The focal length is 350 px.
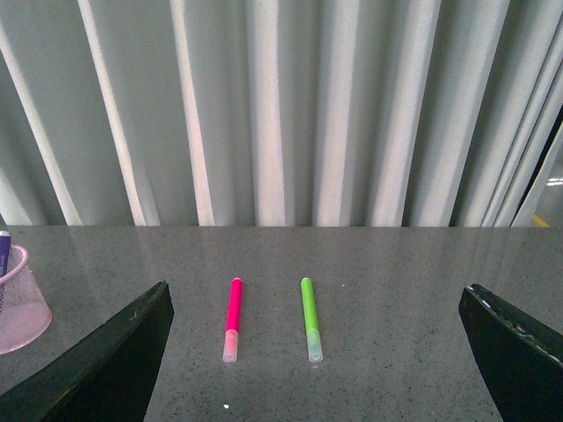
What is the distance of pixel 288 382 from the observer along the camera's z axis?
1.230 ft

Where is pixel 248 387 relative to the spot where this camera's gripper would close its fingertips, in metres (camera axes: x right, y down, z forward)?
(-0.044, 0.161, 0.271)

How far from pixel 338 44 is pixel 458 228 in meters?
0.40

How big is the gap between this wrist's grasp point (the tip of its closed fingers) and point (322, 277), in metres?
0.44

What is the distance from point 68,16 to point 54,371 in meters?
0.62

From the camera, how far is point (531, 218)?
0.66 metres

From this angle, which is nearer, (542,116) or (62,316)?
(62,316)

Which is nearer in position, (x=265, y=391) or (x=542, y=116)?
(x=265, y=391)

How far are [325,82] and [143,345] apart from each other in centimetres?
53.3

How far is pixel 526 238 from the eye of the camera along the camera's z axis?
623 millimetres

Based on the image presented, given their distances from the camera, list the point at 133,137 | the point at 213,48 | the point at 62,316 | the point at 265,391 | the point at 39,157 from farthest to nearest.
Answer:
the point at 39,157
the point at 133,137
the point at 213,48
the point at 62,316
the point at 265,391

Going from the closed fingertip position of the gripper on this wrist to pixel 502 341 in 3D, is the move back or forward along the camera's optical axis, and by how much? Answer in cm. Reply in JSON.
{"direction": "back", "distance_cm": 2.0}

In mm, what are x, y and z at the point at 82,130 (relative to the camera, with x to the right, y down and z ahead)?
(-347, -147, 604)

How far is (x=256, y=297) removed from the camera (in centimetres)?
49.3

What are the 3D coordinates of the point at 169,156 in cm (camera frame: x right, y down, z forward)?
(-20.6, -10.7, 64.0)

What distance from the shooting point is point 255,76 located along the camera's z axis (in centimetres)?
53.7

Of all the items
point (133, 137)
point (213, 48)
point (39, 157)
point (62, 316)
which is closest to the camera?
point (62, 316)

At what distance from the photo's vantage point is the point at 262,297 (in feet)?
1.62

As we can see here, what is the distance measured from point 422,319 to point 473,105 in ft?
1.10

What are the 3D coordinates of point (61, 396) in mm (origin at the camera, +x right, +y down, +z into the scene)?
(-38, 31, 60)

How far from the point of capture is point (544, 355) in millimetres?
69

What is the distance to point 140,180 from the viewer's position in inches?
24.66

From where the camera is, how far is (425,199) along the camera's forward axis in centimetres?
64.5

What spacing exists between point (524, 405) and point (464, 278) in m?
0.51

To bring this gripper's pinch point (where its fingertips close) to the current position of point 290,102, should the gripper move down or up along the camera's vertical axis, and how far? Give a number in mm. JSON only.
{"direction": "up", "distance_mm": 202}

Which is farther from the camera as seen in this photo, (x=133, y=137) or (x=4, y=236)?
(x=133, y=137)

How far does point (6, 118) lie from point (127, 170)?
22.1 centimetres
